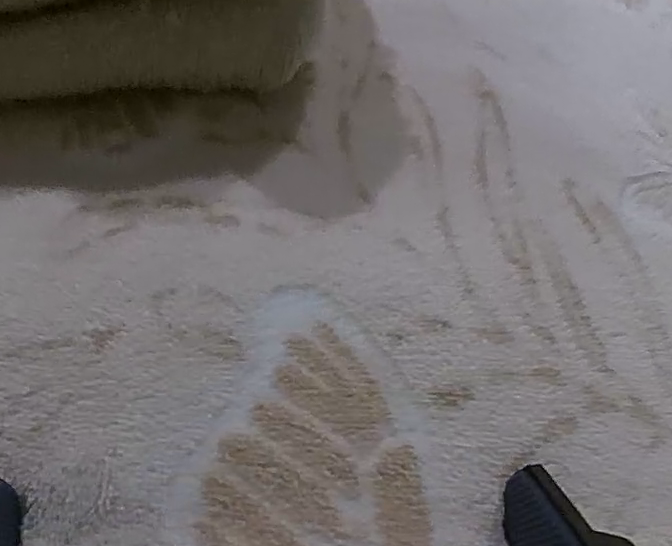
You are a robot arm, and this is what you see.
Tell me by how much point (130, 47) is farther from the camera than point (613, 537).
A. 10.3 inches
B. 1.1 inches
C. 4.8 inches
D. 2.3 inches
D. 2.3 inches
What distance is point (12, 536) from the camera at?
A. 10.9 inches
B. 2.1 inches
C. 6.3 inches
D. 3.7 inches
D. 3.7 inches
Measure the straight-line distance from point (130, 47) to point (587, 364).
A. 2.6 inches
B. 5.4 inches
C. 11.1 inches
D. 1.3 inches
B. 5.4 inches
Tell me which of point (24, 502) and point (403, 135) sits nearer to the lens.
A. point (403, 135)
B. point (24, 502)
B. point (24, 502)
